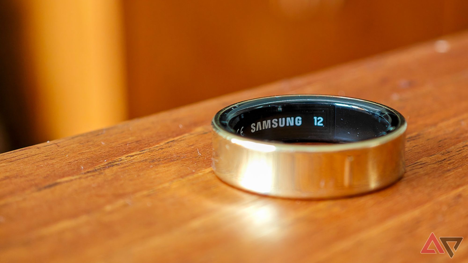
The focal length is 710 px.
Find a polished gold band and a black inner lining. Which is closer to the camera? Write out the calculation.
Polished gold band: at (307, 164), depth ~ 9.0 cm
Black inner lining: at (311, 120), depth ~ 11.2 cm
Compare the depths: 9.0 < 11.2
Closer to the camera: polished gold band
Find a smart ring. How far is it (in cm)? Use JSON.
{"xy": [295, 150], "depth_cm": 9.0}
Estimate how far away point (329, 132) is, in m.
0.11
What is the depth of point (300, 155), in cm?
9.0
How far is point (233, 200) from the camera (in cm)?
9.4
